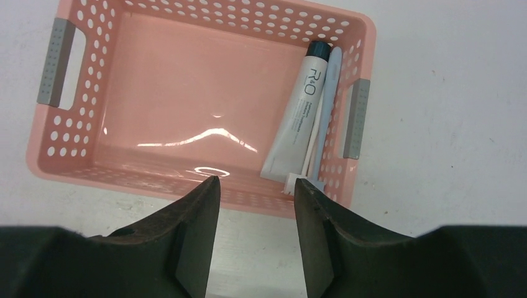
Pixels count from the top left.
The white toothpaste tube at (284, 161) measures four centimetres across.
The actual length of the white toothpaste tube at (284, 161) is close to seventeen centimetres.
